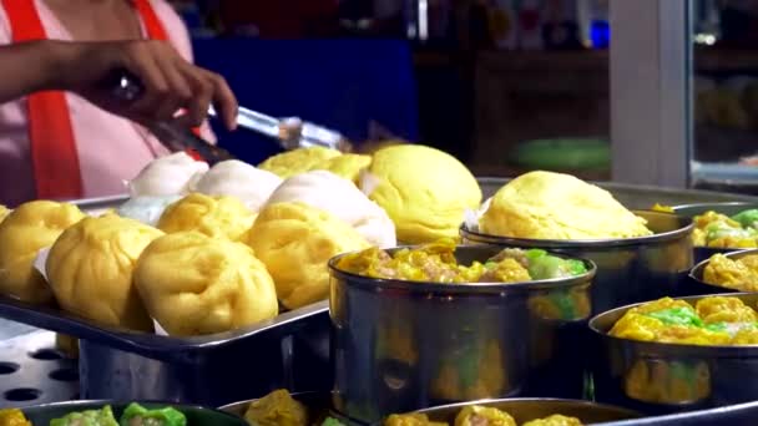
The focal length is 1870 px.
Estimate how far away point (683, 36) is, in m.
1.634
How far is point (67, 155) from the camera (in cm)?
196.5
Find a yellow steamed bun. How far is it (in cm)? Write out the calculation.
Pixel: (557, 211)
Edges: (490, 204), (645, 221)
Span in the image = √((645 − 490)² + (221 − 204)²) = 156 px
True span ≈ 9.7 cm
Depth = focal length × true span / span in the image = 1870 × 9.7 / 156 = 116.3 cm
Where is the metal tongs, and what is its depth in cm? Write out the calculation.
Pixel: (244, 118)
Edges: (115, 96), (352, 146)
Span in the image = √((352 − 115)² + (146 − 96)²) = 242 px
True span ≈ 21.9 cm
Depth = focal length × true span / span in the image = 1870 × 21.9 / 242 = 169.2 cm
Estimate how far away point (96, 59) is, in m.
1.720
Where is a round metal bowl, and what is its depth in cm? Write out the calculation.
Pixel: (622, 258)
Edges: (463, 238), (692, 263)
Span in the image = √((692 − 463)² + (263 − 238)²) = 230 px
True span ≈ 13.6 cm
Depth = focal length × true span / span in the image = 1870 × 13.6 / 230 = 110.6 cm
